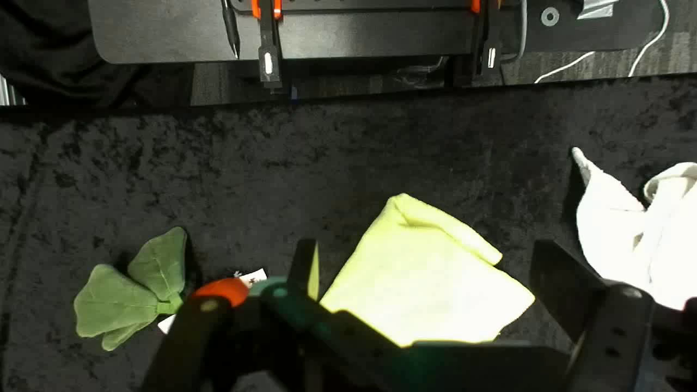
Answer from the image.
Please determine how far apart the metal-topped robot base plate at (354,32) and the point at (61,214) are. [mm] No need to be exact. Answer in JSON. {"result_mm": 360}
The folded yellow cloth at (430,277) is how far from the point at (419,227)? [mm] No need to be exact. Answer in JSON. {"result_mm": 57}
How far away from the viewer does the point at (419,227) sit? [mm] No need to be exact. Answer in JSON. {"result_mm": 412}
how far away is the folded yellow cloth at (430,277) from the camera in this shot
[mm] No need to be exact. Answer in JSON. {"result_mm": 423}
Give me the depth of the point at (85,155). [mm] No need to be exact. Answer in JSON. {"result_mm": 398}
How long would a straight line from the point at (237,266) to the point at (579,102) be? [mm] No need to be exact. Answer in JSON. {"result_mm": 395}
How much distance separates the camera from the metal-topped robot base plate at (354,32)? [mm] No need to be exact. Answer in JSON. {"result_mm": 439}
Which one is closer up, the point at (629,301) or the point at (102,245)? Answer in JSON. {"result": "point at (629,301)"}
